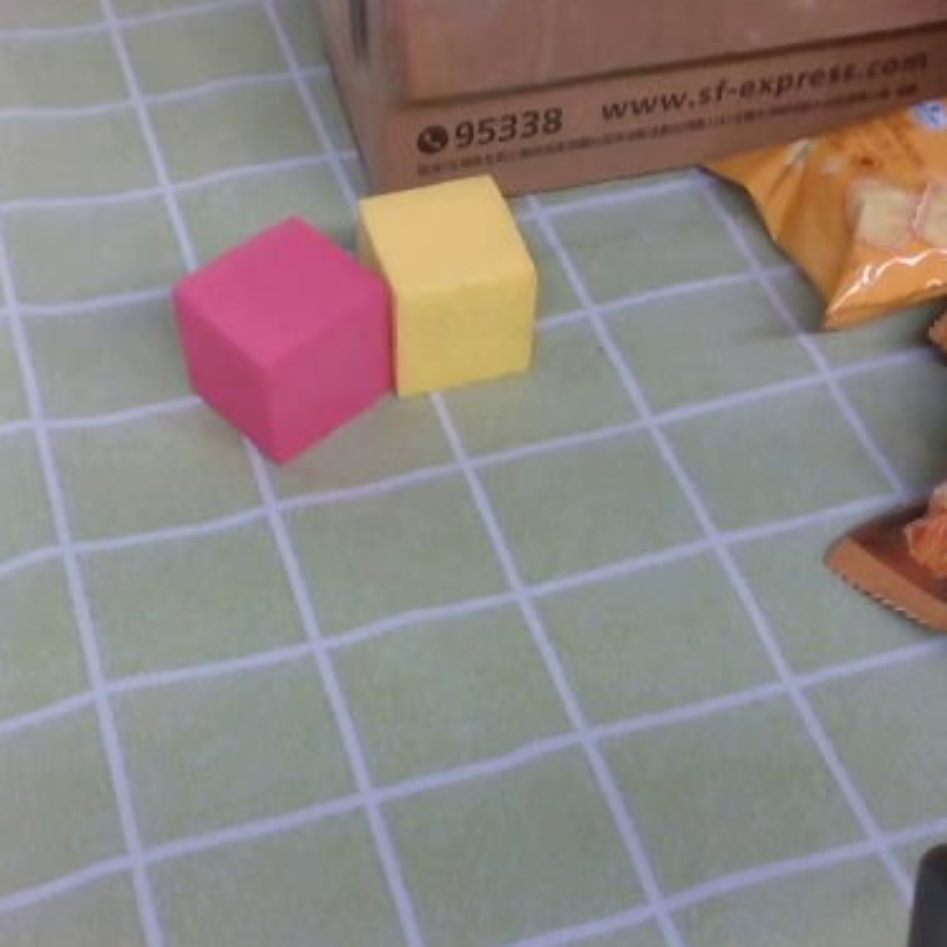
- Measured side to side, is the yellow block at <449, 251> larger than 0.05 m? Write 1 for yes and 0 for no.
- 0
- How long is the yellow block at <449, 251> from one end to the other? Tell me briefly.
- 0.049 m, roughly.
- What depth does the camera see the yellow block at <449, 251> at? Tell me briefly.
- Maybe 0.374 m.
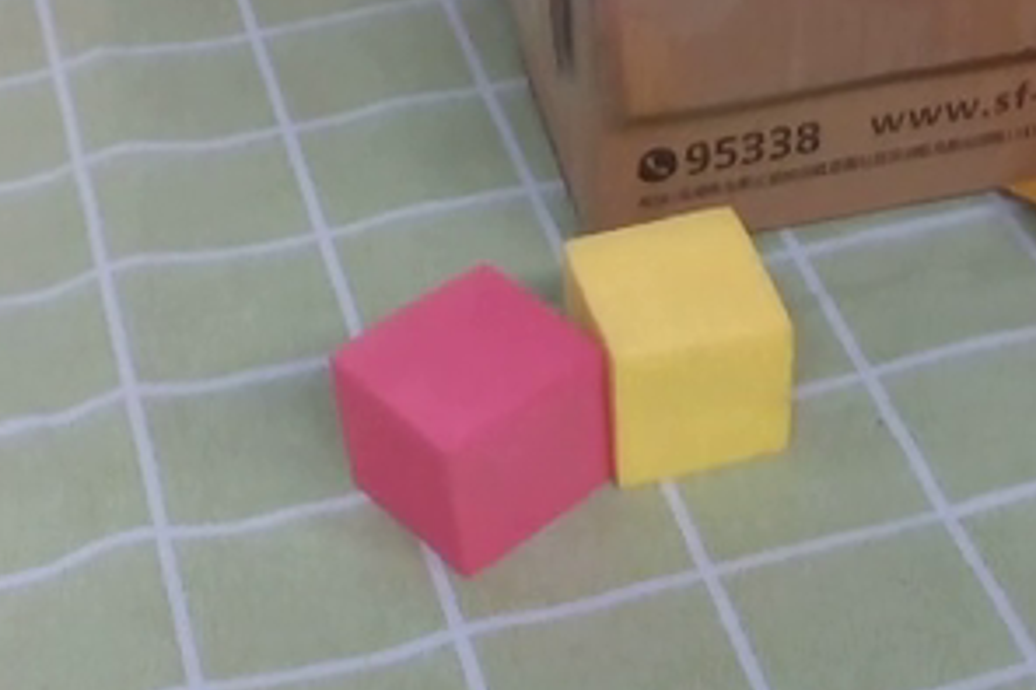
- Measured side to side, is the yellow cube at <673, 295> larger than 0.02 m? Write 1 for yes and 0 for no.
- 1
- What depth does the camera see the yellow cube at <673, 295> at? Tell me briefly.
- Maybe 0.409 m.
